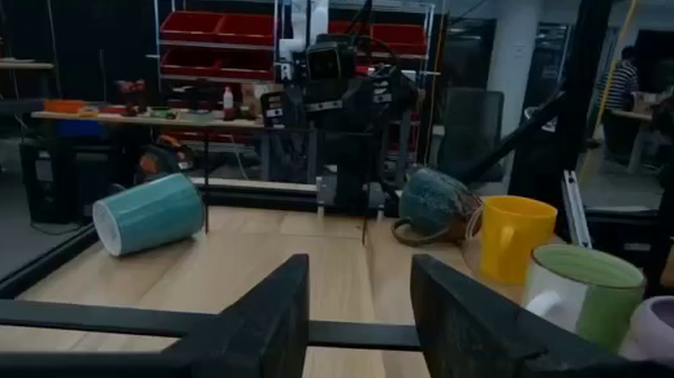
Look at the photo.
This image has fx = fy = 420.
1. what depth is the spot at pixel x=367, y=183 at
(Unit: cm) Tell me briefly.
72.3 cm from the camera.
2. Quick one: the spot at pixel x=156, y=272 or the spot at pixel x=159, y=101, which is farther out from the camera? Answer in a sentence.
The spot at pixel x=159, y=101 sits farther back.
3. what depth is the spot at pixel x=172, y=75 at
(Unit: cm) Tell me briefly.
Roughly 358.3 cm from the viewpoint.
4. How far does the camera sit from the spot at pixel x=426, y=277 (cm)? Answer in a sentence.
It's roughly 9.4 cm from the lens.
5. Guess how far the spot at pixel x=355, y=369 is from the lens. (Unit: cm) Tell me briefly.
Looks like 29.7 cm.
